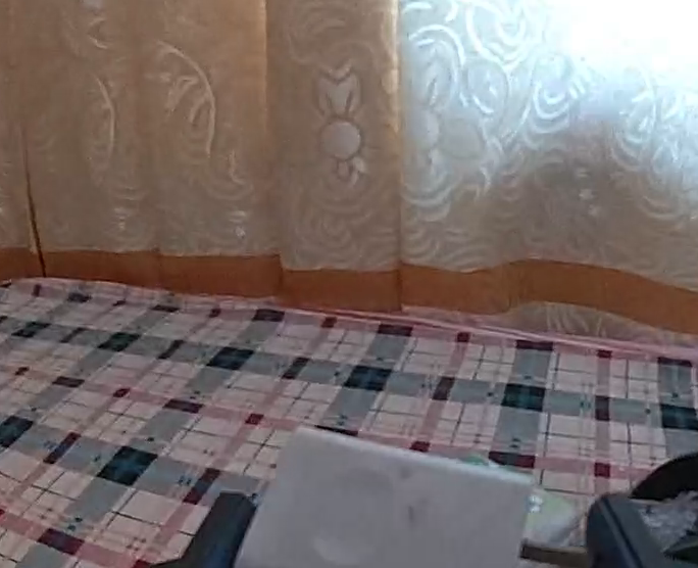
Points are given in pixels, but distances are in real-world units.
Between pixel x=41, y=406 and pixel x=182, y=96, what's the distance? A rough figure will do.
Roughly 22 cm
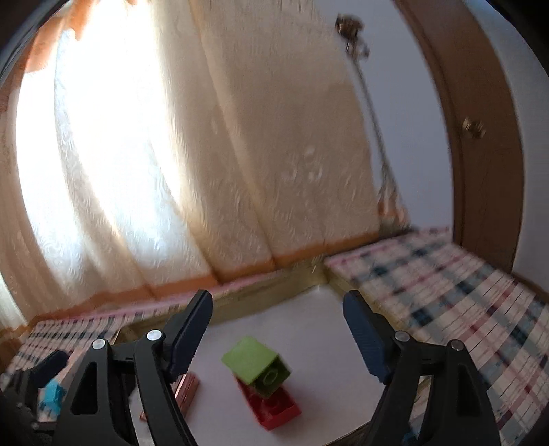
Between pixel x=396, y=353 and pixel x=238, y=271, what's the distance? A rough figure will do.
Roughly 31 cm
